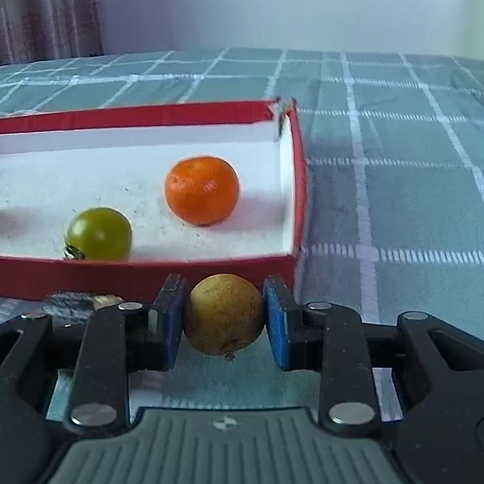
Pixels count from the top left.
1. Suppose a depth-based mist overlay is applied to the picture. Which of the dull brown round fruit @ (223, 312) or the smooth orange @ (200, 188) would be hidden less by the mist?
The dull brown round fruit
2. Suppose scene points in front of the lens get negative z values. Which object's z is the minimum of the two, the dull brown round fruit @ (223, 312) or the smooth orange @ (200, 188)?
The smooth orange
